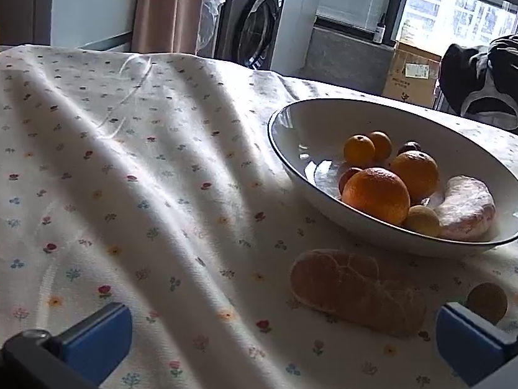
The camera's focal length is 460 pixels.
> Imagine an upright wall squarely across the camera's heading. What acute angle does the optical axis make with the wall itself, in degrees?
58
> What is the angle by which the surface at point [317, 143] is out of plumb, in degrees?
54
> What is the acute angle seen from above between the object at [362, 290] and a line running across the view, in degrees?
18
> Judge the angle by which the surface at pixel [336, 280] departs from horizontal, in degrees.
37
